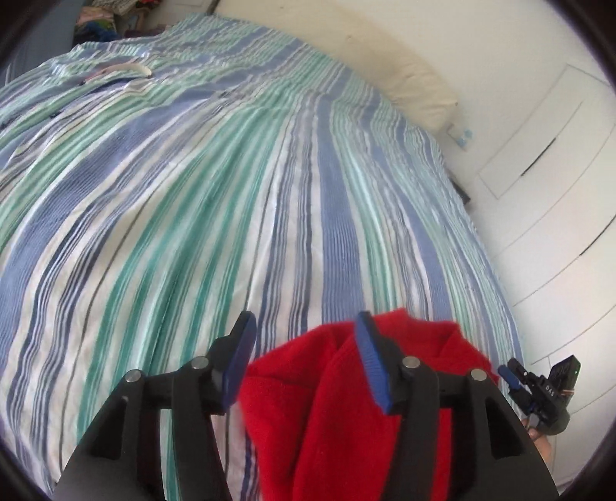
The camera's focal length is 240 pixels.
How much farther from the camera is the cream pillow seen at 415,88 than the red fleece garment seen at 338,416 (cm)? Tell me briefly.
The cream pillow seen at 415,88 is farther by 92.8 cm.

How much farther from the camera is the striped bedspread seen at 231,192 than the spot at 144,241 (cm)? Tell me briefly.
The striped bedspread seen at 231,192 is farther by 8.8 cm.

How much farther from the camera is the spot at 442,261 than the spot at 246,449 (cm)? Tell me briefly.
The spot at 442,261 is farther by 28.4 cm.

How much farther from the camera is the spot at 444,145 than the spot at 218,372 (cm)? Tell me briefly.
The spot at 444,145 is farther by 143.3 cm.

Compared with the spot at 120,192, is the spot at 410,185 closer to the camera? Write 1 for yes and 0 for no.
0

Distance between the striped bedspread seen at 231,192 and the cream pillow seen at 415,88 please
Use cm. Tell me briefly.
My estimate is 147.8 cm.

